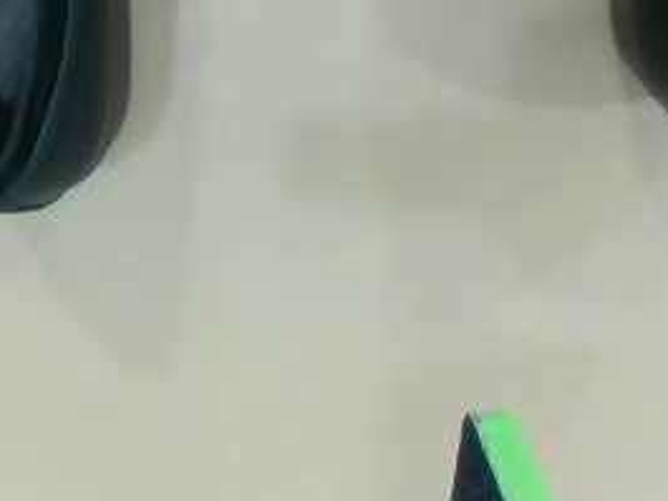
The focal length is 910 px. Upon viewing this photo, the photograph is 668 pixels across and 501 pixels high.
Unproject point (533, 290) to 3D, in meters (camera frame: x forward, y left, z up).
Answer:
(0.344, -0.076, -0.016)

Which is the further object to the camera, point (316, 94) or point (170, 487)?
point (170, 487)

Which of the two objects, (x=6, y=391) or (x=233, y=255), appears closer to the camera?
(x=233, y=255)

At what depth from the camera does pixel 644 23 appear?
248 millimetres

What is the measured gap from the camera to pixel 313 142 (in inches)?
12.89

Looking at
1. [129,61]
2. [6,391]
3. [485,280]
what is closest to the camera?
[129,61]

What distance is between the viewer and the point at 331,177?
1.088 feet

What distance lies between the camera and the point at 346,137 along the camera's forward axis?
326mm

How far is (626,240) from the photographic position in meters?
0.335

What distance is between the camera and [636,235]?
1.099ft

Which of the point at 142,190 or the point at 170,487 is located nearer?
the point at 142,190

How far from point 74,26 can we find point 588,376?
0.235 meters

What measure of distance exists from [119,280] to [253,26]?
112 millimetres

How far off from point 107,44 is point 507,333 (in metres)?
0.185

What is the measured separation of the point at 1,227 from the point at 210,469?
133 mm

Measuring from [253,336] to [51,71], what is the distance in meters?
0.147

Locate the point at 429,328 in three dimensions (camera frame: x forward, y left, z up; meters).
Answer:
(0.351, -0.037, -0.030)

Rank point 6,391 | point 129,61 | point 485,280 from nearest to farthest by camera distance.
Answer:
point 129,61, point 485,280, point 6,391

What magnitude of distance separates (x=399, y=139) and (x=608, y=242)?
0.089 metres

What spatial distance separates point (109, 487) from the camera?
0.383m

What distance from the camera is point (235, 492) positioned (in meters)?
0.380

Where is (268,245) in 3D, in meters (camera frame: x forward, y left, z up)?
(0.341, 0.024, 0.002)

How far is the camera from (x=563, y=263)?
1.114 ft
